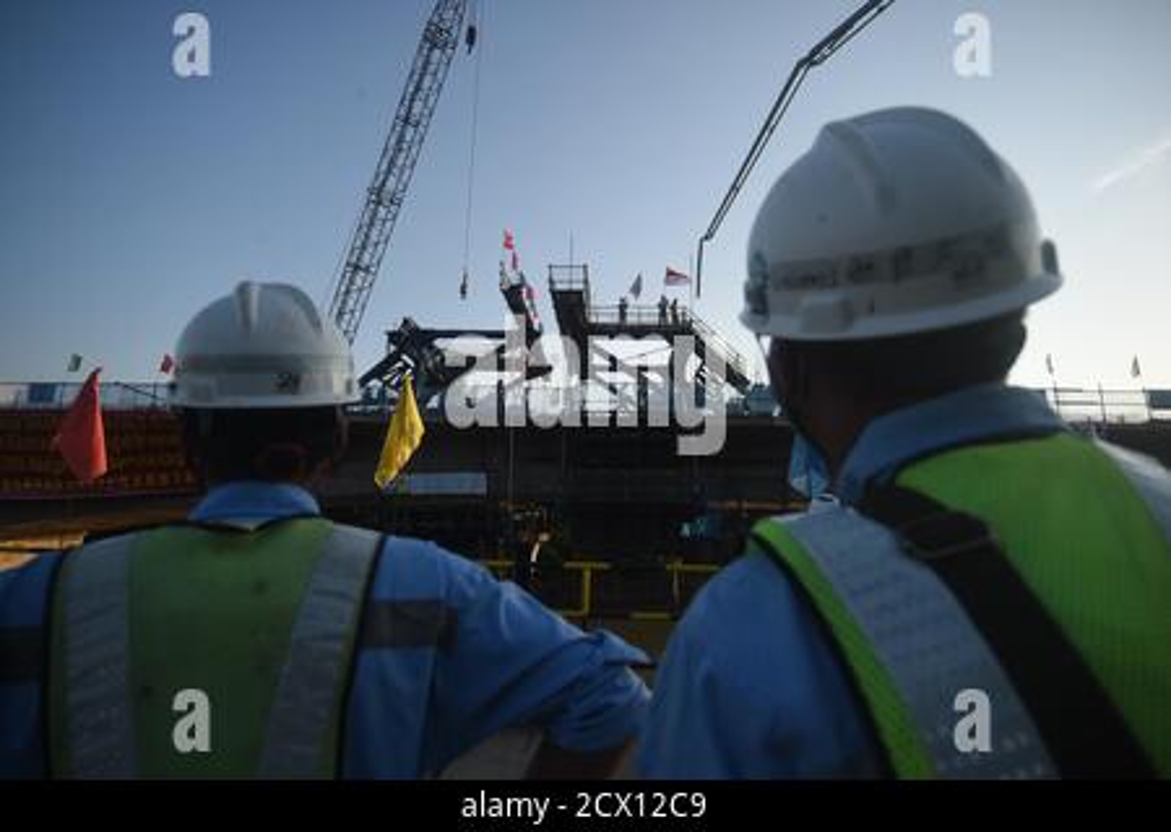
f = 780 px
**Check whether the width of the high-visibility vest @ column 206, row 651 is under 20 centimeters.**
no

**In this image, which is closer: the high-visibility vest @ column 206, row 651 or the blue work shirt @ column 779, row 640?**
blue work shirt

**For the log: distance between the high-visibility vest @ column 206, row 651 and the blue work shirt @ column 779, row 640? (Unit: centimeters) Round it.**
64

